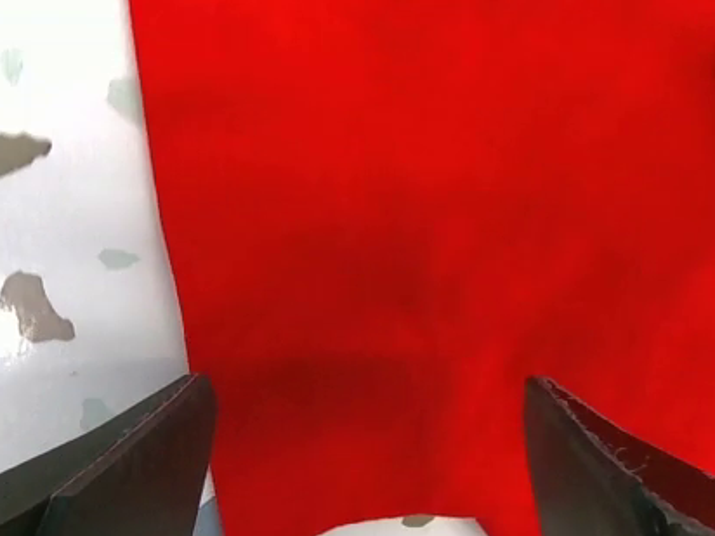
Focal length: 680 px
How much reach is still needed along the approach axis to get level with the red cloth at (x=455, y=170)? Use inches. Looks like 2.1 in.
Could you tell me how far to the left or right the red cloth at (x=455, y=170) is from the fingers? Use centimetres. I'd say 2.2 cm right.
